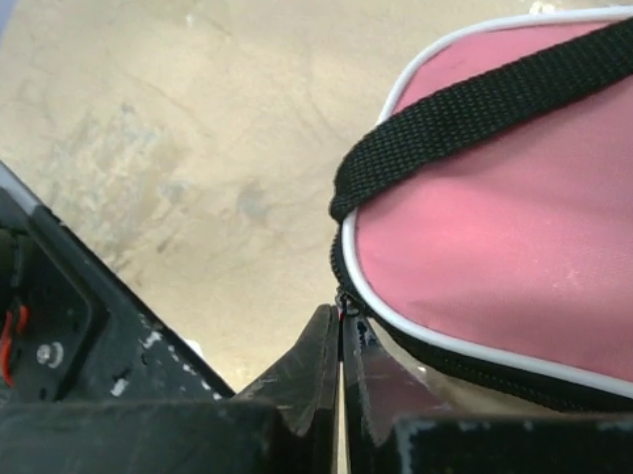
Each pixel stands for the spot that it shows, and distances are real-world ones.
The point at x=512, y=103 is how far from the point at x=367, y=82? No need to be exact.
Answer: ~9 centimetres
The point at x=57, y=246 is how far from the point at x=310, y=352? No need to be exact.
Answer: ~26 centimetres
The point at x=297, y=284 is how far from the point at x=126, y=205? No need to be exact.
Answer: ~14 centimetres
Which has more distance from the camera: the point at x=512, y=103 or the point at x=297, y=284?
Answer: The point at x=297, y=284
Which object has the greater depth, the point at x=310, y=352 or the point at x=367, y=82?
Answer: The point at x=367, y=82
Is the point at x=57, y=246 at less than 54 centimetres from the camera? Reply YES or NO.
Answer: YES
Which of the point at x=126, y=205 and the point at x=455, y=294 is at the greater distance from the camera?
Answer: The point at x=126, y=205
